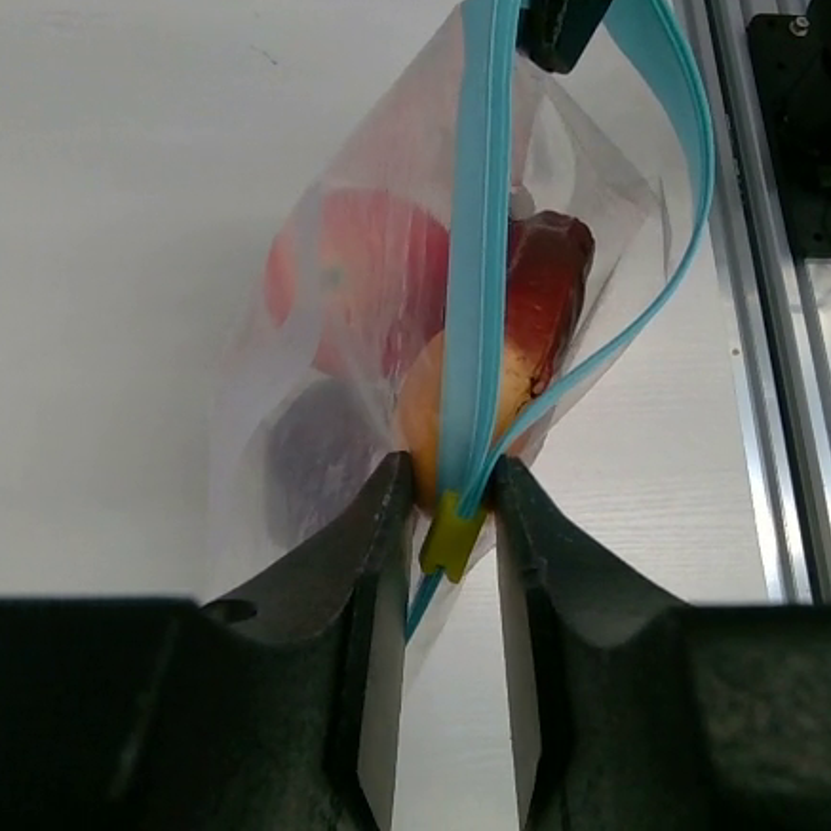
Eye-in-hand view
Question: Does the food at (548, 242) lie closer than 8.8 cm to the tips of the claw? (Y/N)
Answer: Y.

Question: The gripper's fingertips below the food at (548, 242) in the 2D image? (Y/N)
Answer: Y.

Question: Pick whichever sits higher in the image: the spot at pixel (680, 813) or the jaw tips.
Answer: The jaw tips.

